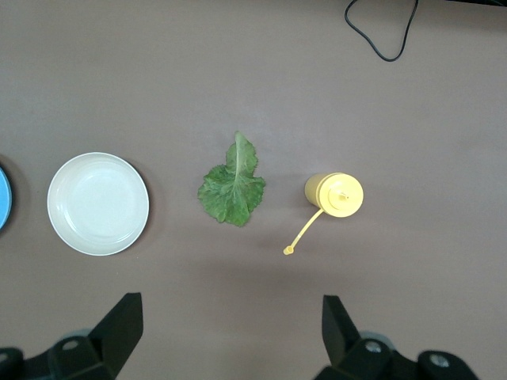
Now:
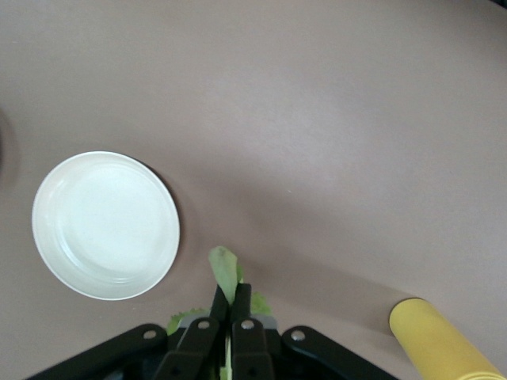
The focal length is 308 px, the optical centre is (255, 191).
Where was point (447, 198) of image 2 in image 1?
[306, 102]
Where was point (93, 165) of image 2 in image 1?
[78, 168]
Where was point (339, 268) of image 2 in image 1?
[259, 174]
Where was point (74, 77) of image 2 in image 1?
[47, 119]
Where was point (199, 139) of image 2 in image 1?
[139, 127]
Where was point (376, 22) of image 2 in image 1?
[218, 16]
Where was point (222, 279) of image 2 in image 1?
moved
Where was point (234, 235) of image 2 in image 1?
[184, 179]
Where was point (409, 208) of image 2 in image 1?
[285, 118]
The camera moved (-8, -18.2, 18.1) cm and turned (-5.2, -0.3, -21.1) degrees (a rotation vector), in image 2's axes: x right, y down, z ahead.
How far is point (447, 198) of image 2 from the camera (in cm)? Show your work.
Match in image 1: (306, 102)
Lens distortion: small
Without the rotation = (306, 102) rotated by (5.2, 0.3, 21.1) degrees = (344, 97)
Shift in x = 344 − 447 = -103 px
Pixels from centre = 344 − 255 = 89 px
Depth = (focal length × move right − pixels from centre × move ahead) ÷ shift = (308 × (-8) − 89 × 18.1) ÷ (-103) = (-2464 − 1610.9) ÷ (-103) = -4074.9 ÷ (-103) = 39.6 cm
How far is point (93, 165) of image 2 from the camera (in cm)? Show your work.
Match in image 1: (78, 168)
Lens distortion: small
Without the rotation = (78, 168) rotated by (5.2, 0.3, 21.1) degrees = (102, 77)
Shift in y = 77 − 165 = -88 px
Pixels from centre = 77 − 191 = -114 px
Depth = (focal length × move down − pixels from centre × move ahead) ÷ shift = (308 × (-18.2) − (-114) × 18.1) ÷ (-88) = (-5605.6 − (-2063.4)) ÷ (-88) = -3542.2 ÷ (-88) = 40.3 cm
